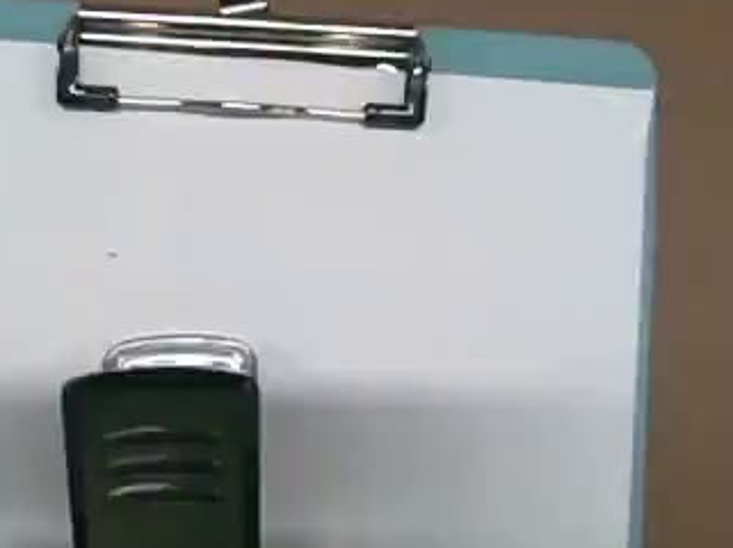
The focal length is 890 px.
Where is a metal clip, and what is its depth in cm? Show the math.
Pixel: (243, 30)
Edges: (58, 45), (427, 67)
Size in pixels = √((427 − 58)² + (67 − 45)²) = 370 px
Actual size ≈ 9.5 cm
Distance from the camera = focal length × actual size / size in pixels = 890 × 9.5 / 370 = 22.9 cm
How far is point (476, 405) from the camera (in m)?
0.23
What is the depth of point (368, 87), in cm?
23.1
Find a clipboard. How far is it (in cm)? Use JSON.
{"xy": [409, 211], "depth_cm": 23.2}
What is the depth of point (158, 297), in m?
0.23
